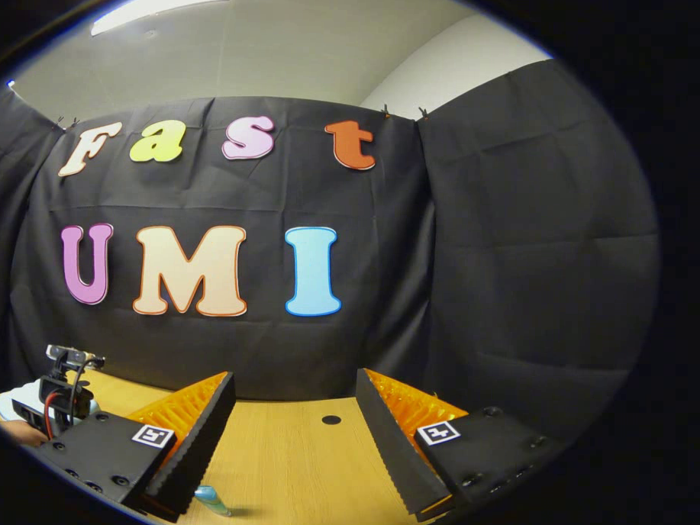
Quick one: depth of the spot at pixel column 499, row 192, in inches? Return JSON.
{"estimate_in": 24.3}

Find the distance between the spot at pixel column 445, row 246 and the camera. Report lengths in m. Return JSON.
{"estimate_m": 0.849}

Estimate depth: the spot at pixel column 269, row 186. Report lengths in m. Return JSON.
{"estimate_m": 0.742}

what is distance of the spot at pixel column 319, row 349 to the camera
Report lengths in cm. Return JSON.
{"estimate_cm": 73.6}

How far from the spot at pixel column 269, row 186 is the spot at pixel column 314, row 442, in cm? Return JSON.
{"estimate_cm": 86.8}

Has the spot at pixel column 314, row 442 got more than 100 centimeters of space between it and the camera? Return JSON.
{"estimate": false}

